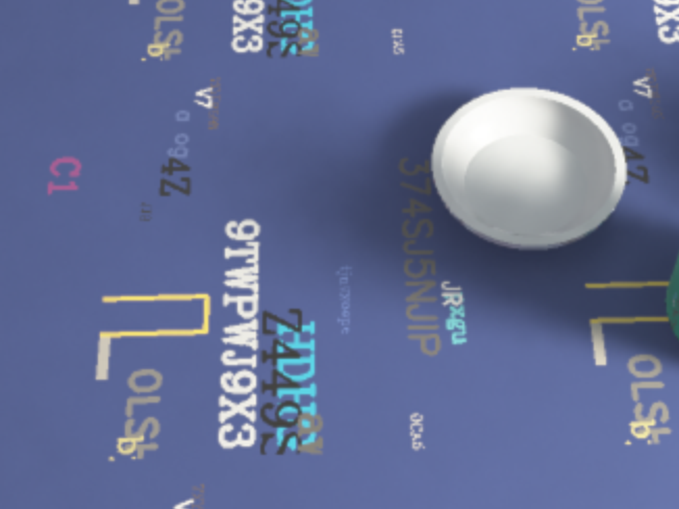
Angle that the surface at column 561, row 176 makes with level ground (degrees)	0
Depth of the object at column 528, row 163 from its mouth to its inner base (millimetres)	17
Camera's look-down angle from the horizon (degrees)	57
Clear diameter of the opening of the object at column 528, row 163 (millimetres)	87
